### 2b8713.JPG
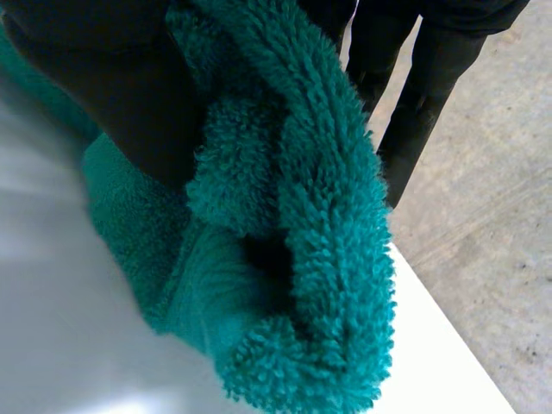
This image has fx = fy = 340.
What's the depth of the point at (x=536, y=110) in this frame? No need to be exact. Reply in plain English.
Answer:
The z-distance from the camera to the point at (x=536, y=110) is 595 millimetres.
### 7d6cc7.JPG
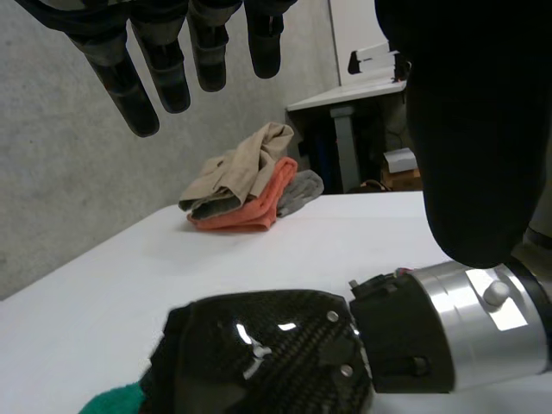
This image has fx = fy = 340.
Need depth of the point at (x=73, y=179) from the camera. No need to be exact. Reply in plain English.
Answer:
From the viewpoint of this photo, the point at (x=73, y=179) is 757 millimetres away.
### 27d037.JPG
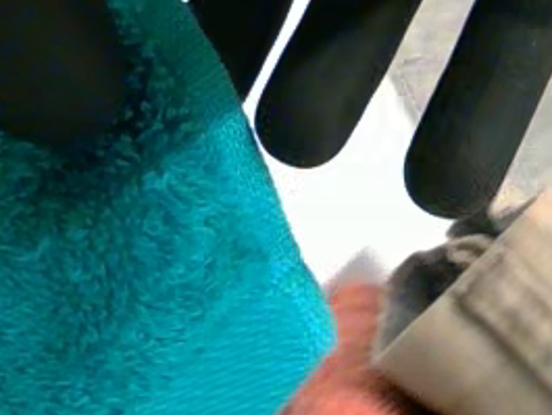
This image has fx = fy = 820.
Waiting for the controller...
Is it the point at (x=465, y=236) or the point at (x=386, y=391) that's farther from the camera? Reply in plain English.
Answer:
Of the point at (x=465, y=236) and the point at (x=386, y=391), the one farther from the camera is the point at (x=465, y=236).
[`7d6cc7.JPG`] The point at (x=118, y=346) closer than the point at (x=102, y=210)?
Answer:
Yes.
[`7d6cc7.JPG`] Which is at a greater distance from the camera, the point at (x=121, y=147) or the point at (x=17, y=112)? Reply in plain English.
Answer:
Comparing the point at (x=121, y=147) with the point at (x=17, y=112), the object at greater depth is the point at (x=121, y=147).
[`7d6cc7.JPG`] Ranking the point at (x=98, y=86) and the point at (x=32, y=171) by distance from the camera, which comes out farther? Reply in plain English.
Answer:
Checking the point at (x=98, y=86) against the point at (x=32, y=171), the farther from the camera turns out to be the point at (x=98, y=86).
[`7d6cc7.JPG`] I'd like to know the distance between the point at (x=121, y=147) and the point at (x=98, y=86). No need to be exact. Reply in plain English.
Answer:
The real-world distance between the point at (x=121, y=147) and the point at (x=98, y=86) is approximately 156 millimetres.
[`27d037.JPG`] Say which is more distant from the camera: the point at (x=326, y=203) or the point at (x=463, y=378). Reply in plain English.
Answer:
Of the point at (x=326, y=203) and the point at (x=463, y=378), the one farther from the camera is the point at (x=326, y=203).
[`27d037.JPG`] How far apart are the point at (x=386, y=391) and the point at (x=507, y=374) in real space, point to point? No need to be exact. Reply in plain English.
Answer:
The point at (x=386, y=391) and the point at (x=507, y=374) sit about 37 millimetres from each other.
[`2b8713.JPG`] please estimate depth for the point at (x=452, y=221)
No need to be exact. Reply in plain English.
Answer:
The point at (x=452, y=221) lies at roughly 633 millimetres from the camera.
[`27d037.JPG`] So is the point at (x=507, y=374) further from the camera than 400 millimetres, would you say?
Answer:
No.
